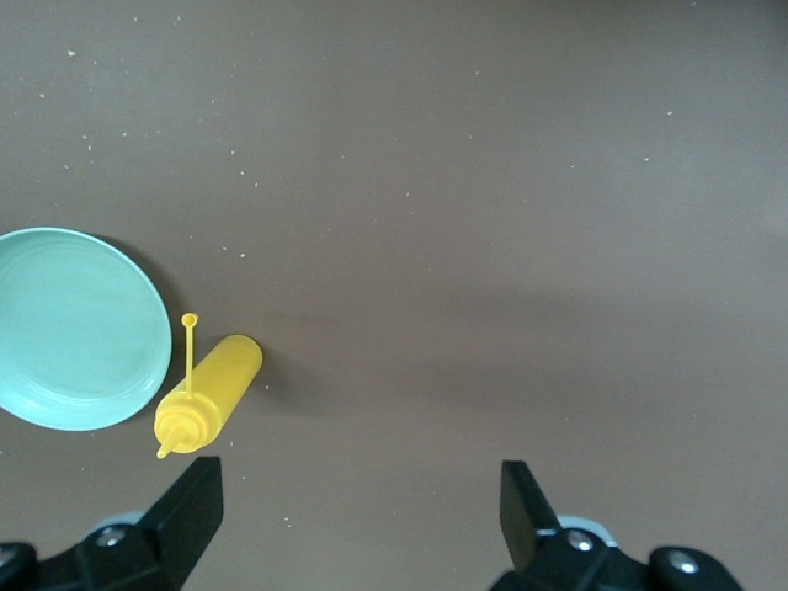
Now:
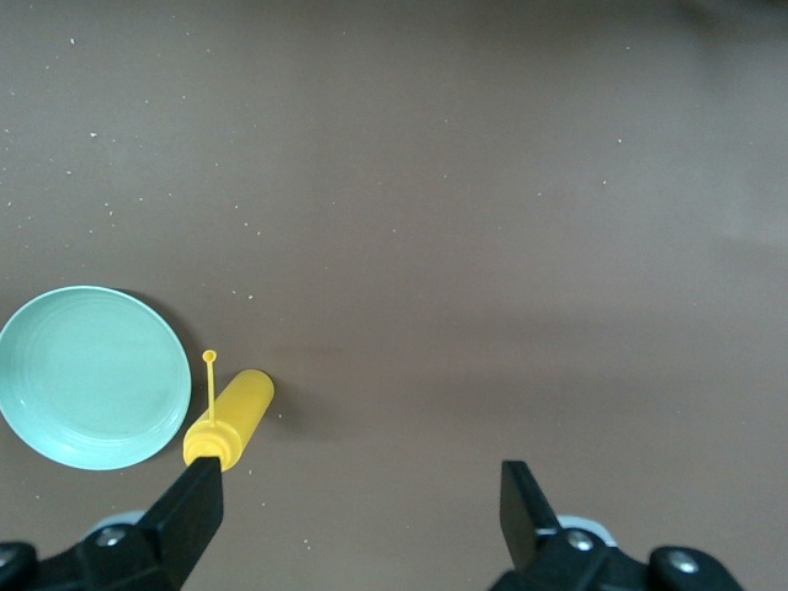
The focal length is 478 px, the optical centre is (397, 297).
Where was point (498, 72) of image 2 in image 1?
[541, 20]
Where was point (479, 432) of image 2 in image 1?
[480, 420]
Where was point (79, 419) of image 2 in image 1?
[47, 373]
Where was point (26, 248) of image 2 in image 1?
out of view
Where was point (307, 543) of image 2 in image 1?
[287, 521]
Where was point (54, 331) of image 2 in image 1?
[22, 276]
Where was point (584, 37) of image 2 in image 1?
out of view
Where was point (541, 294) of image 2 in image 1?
[562, 278]
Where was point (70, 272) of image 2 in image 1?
[42, 211]
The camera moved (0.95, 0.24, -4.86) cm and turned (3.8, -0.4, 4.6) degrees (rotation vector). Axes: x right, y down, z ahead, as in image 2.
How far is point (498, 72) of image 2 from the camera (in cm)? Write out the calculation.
Same point in image 1: (541, 20)
Lens distortion: small
Without the rotation = (541, 20) rotated by (-3.8, 0.4, -4.6) degrees = (519, 50)
Parallax in y = 50 - 72 = -22 px
Pixels from centre = 50 - 297 = -247 px
Depth = (focal length * move down - pixels from centre * move ahead) / parallax = (478 * 0.24 - (-247) * (-4.86)) / (-22) = (114.72 - 1200.42) / (-22) = -1085.7 / (-22) = 49.4 cm
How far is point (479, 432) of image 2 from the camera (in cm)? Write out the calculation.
Same point in image 1: (480, 420)
Lens distortion: small
Without the rotation = (480, 420) rotated by (-3.8, 0.4, -4.6) degrees = (496, 447)
Parallax in x = 496 - 479 = 17 px
Pixels from centre = 496 - 397 = 99 px
Depth = (focal length * move right - pixels from centre * move ahead) / parallax = (478 * 0.95 - 99 * (-4.86)) / 17 = (454.1 - (-481.14)) / 17 = 935.24 / 17 = 55.0 cm
